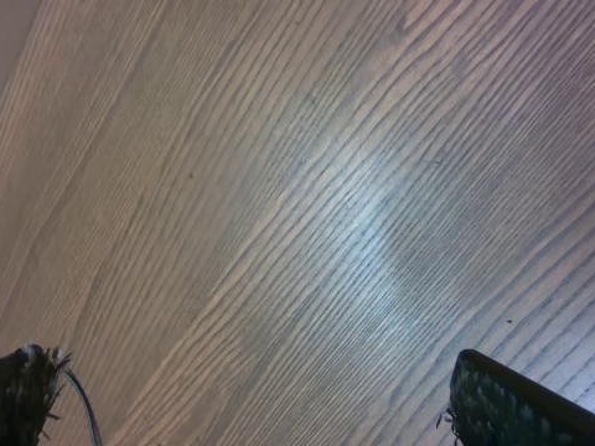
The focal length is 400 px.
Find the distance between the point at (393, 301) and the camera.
about 312 mm
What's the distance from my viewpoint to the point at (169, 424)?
about 387 mm
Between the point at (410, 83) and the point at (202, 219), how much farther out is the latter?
about 63 mm
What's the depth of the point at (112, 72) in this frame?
about 400 mm
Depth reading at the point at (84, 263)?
about 420 mm
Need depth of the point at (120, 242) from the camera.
about 402 mm
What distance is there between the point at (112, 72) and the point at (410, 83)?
about 297 mm
